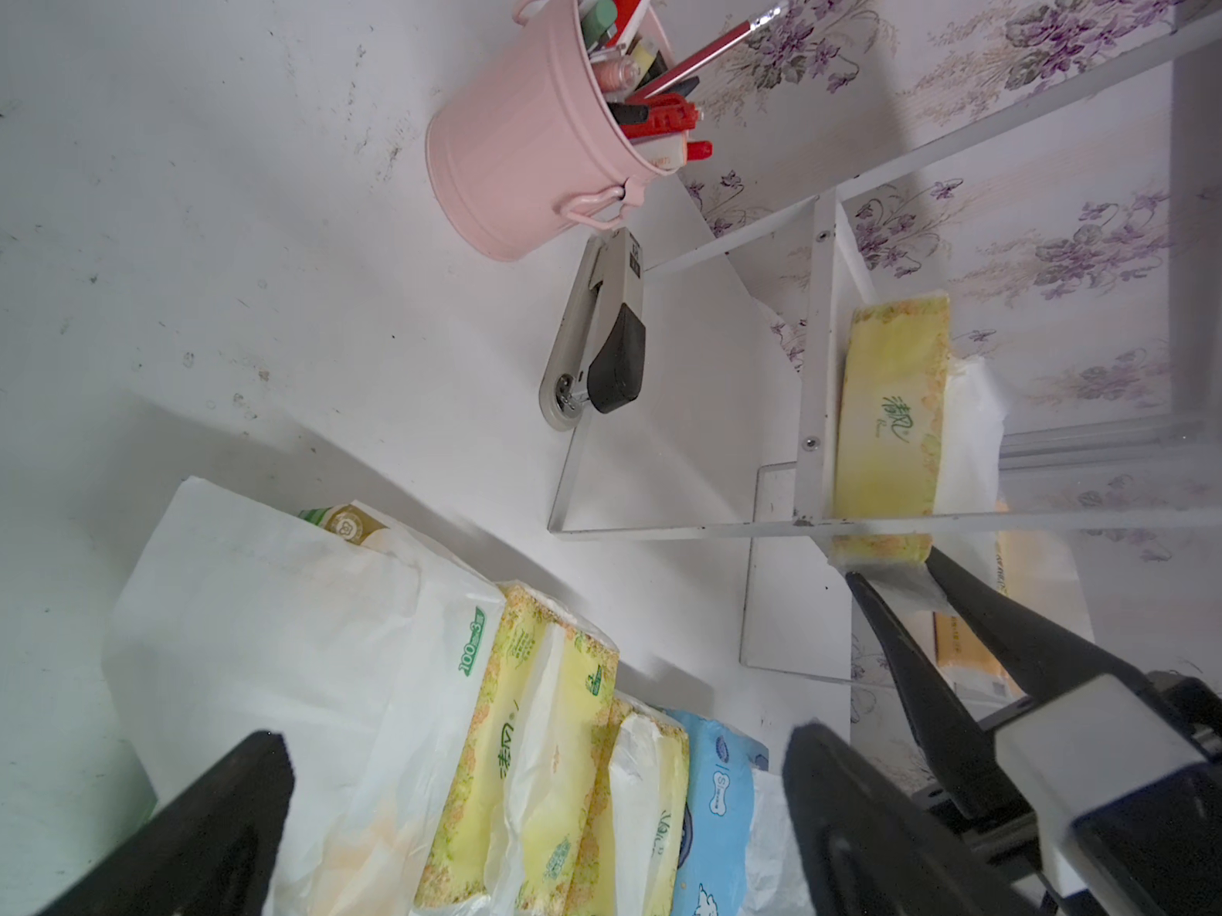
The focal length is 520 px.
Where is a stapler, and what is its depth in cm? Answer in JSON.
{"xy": [595, 368], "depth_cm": 32.2}
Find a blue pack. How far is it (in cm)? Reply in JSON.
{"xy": [729, 754], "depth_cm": 34.8}
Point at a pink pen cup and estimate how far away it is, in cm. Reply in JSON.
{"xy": [533, 159], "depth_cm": 25.8}
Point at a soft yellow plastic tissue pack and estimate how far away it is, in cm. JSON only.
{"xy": [888, 446], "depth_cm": 22.4}
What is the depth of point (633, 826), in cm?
27.0
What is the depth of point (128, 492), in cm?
18.7
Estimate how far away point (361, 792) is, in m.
0.18
